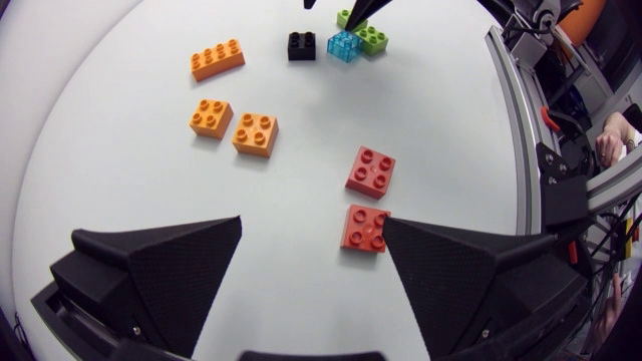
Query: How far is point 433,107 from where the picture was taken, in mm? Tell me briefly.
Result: The estimated depth of point 433,107 from the camera is 222 mm.
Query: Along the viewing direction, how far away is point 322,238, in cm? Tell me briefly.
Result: Relative to the camera, point 322,238 sits at a depth of 17.1 cm.
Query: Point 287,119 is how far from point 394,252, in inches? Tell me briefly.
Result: The actual distance between point 394,252 and point 287,119 is close to 6.1 in.
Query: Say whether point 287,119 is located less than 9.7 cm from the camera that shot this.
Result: nope
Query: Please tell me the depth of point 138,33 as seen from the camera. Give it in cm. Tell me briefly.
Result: In this image, the depth of point 138,33 is roughly 30.5 cm.
